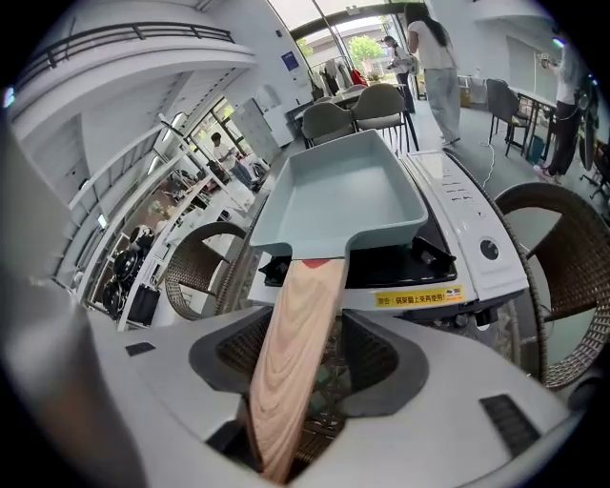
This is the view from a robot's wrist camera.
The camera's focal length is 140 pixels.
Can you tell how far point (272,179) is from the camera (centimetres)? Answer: 246.9cm
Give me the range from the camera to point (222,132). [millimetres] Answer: 4068mm
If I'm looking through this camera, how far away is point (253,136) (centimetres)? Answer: 361.6cm
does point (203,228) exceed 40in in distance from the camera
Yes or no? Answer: no
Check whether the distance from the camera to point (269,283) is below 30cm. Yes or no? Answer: yes
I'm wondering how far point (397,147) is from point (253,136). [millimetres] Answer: 3972mm
